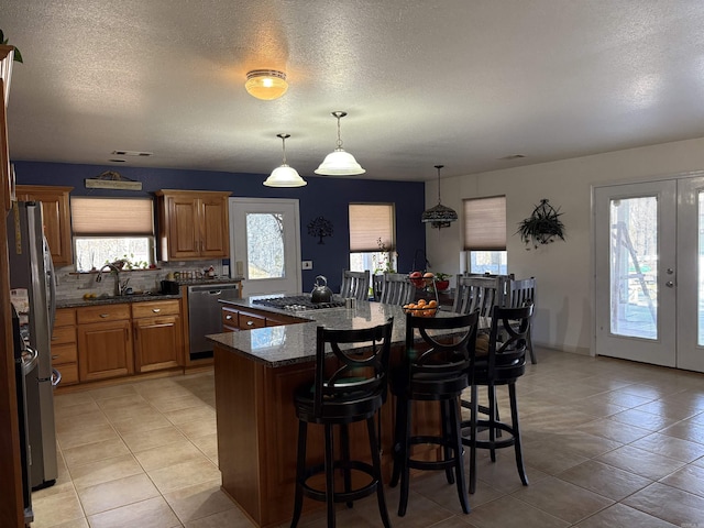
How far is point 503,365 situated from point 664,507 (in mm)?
1057

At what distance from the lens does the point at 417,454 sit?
326 cm

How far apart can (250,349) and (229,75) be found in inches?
59.1

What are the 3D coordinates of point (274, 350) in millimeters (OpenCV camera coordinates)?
(-394, 438, 2686)

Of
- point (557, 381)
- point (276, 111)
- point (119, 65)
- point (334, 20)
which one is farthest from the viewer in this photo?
point (557, 381)

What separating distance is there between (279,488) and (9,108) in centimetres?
299

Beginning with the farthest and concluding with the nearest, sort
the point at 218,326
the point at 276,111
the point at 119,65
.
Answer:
1. the point at 218,326
2. the point at 276,111
3. the point at 119,65

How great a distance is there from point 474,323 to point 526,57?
1.42 m

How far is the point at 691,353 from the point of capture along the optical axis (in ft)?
17.5

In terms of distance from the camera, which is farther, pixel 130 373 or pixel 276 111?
pixel 130 373

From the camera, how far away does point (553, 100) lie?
363 cm

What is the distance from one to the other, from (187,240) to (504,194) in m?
4.14

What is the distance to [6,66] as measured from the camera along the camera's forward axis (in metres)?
1.71

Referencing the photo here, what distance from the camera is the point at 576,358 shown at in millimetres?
6129

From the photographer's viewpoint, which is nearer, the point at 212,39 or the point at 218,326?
the point at 212,39

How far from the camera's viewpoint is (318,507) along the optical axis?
281 centimetres

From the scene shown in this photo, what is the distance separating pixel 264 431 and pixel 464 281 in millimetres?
3071

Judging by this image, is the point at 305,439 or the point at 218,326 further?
the point at 218,326

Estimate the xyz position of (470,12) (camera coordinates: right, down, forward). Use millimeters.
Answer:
(494, -1050, 2211)

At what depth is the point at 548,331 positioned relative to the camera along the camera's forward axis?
669 centimetres

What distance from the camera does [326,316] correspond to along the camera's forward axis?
400 centimetres

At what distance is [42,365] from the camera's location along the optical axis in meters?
3.22

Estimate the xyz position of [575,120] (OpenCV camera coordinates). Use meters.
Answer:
(1.80, -1.15, 4.25)
